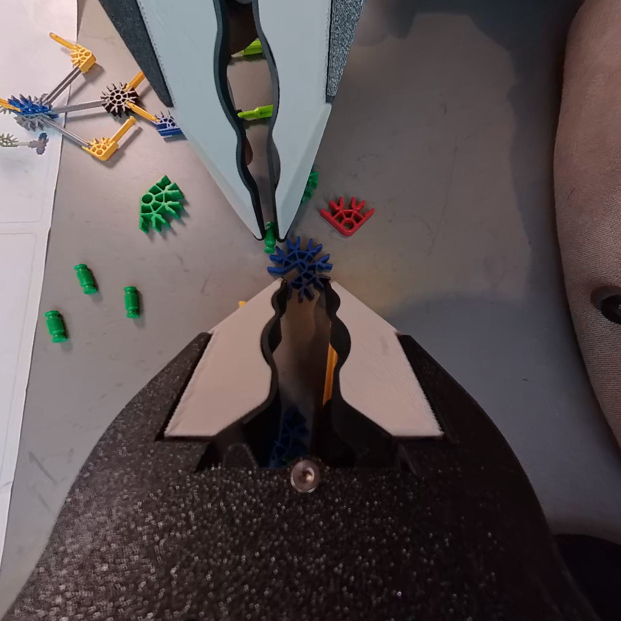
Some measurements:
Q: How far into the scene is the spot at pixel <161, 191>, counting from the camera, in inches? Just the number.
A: 6.2
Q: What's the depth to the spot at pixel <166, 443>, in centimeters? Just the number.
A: 6.1
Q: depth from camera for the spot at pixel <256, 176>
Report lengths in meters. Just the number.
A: 0.169
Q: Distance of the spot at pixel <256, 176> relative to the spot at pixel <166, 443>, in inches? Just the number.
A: 6.3
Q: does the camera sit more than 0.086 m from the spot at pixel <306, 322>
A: Yes.
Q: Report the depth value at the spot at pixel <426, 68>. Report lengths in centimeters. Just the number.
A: 18.8
